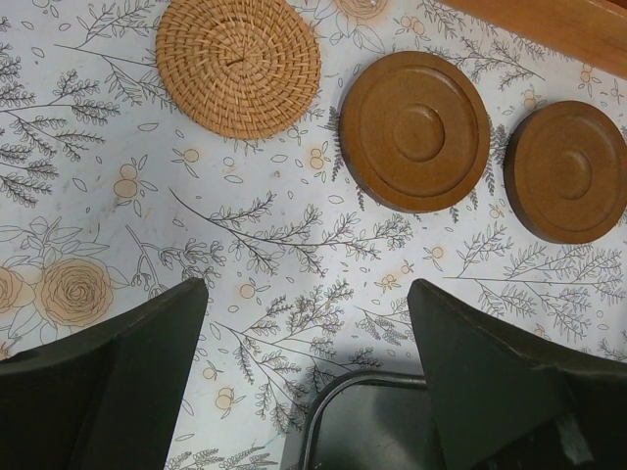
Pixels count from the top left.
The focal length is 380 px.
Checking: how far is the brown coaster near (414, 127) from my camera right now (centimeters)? The brown coaster near (414, 127) is at a depth of 25.9 cm.
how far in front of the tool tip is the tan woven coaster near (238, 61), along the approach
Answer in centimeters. In the pointing direction, the distance still to close between the jaws and the tan woven coaster near (238, 61) is 15.0 cm.
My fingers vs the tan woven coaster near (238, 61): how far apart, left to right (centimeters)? To line the gripper up with the tan woven coaster near (238, 61), it needs to move 4.3 cm left.
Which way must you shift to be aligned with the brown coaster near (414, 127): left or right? The brown coaster near (414, 127) is positioned to the gripper's right.
